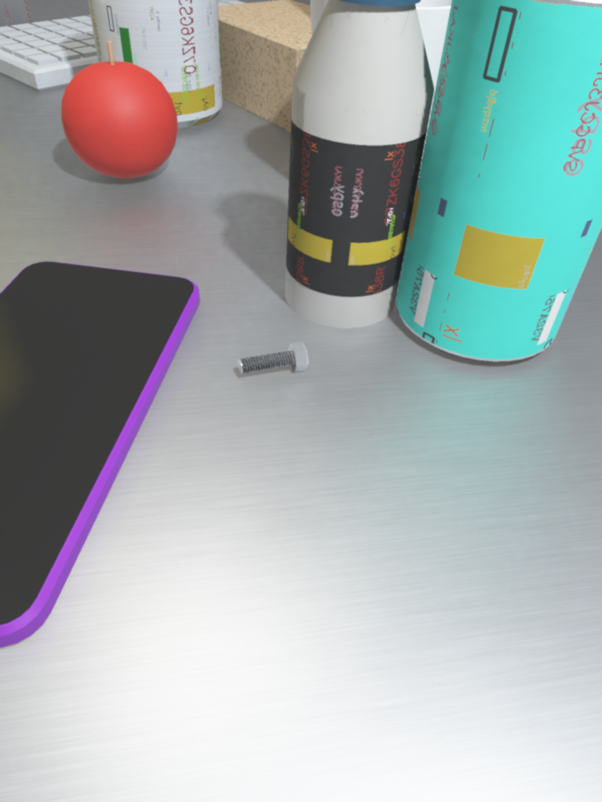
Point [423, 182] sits 208 mm from the camera.
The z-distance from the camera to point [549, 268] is 199 mm.
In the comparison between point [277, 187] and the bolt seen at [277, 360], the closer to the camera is the bolt seen at [277, 360].
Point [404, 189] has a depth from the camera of 210 mm.
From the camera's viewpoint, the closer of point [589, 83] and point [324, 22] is point [589, 83].
